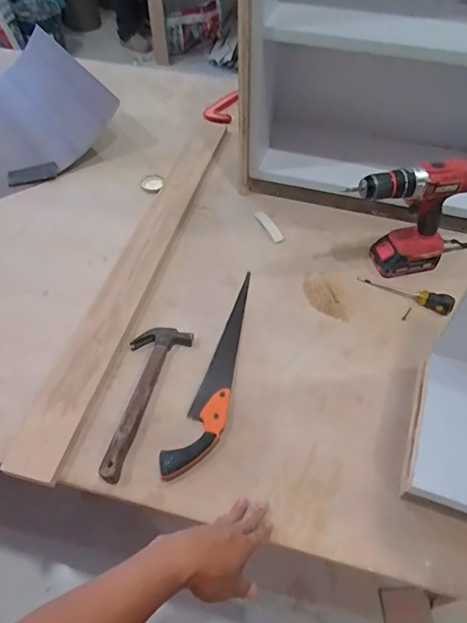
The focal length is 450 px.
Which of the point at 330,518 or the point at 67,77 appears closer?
the point at 330,518

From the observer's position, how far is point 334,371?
0.73 metres

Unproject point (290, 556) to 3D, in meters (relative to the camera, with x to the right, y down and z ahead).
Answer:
(0.154, 0.665, 1.216)

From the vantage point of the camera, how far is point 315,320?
2.594 feet

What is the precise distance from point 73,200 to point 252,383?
24.68 inches

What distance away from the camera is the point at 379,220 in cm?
93.6

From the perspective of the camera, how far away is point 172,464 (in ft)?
2.06

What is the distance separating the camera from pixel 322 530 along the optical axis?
59.0 centimetres

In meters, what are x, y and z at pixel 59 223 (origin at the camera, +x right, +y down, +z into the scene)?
(-0.384, -0.194, 0.992)

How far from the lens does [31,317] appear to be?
82.5cm

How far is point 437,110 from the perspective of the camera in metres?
0.97

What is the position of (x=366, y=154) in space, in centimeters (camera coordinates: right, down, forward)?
(31.1, -36.8, 105.2)

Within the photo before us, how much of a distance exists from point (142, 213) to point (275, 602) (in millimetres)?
1048

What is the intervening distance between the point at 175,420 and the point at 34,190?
67.8 cm

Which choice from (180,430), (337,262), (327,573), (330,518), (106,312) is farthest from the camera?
(327,573)

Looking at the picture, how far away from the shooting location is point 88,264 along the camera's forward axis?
892 mm

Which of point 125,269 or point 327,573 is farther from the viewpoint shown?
point 327,573

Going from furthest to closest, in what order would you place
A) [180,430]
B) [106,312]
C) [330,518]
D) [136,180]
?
1. [136,180]
2. [106,312]
3. [180,430]
4. [330,518]

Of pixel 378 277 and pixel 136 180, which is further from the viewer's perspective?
pixel 136 180

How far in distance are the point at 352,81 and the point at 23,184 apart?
0.78 meters

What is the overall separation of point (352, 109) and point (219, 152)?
0.32m

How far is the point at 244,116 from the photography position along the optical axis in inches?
34.27

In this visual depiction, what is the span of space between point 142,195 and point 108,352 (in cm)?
44.6
